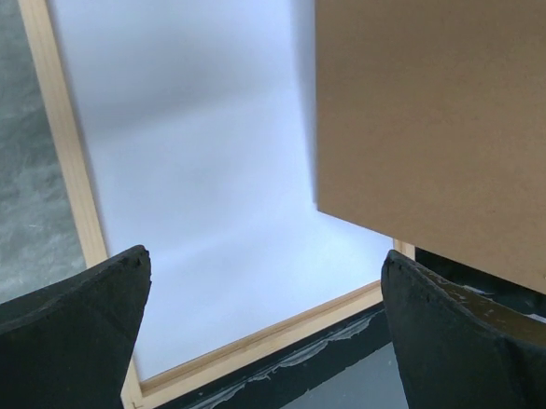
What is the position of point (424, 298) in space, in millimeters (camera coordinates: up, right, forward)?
(-25, 39, 104)

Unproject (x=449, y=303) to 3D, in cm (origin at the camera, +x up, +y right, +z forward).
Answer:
(-2.3, 4.1, 9.1)

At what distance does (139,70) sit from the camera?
0.301 metres

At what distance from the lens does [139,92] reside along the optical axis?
304mm

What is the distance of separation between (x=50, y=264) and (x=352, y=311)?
0.300 metres

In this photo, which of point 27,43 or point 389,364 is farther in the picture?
point 389,364

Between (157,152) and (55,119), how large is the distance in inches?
2.93

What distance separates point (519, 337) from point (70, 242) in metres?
0.300

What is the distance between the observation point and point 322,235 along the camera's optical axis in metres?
0.419

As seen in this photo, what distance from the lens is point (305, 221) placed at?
405 millimetres

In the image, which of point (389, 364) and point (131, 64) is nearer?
point (131, 64)

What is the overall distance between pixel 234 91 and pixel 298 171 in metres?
0.098

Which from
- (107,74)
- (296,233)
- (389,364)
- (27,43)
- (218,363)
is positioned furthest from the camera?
(389,364)

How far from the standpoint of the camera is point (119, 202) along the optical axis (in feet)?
1.020

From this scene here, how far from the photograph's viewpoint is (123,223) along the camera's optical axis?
315 mm

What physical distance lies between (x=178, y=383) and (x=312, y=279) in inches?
6.41

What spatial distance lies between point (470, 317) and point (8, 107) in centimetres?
29.4

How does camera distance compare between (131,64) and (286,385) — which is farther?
(286,385)

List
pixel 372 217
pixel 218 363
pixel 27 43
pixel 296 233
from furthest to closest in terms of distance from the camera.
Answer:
pixel 296 233
pixel 218 363
pixel 372 217
pixel 27 43

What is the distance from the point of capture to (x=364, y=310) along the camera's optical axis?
1.519 feet

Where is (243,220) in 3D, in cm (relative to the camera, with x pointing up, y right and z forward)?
(-1.4, -2.7, 36.9)

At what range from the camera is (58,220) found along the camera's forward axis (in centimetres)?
29.2

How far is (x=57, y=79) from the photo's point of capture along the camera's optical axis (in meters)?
0.266
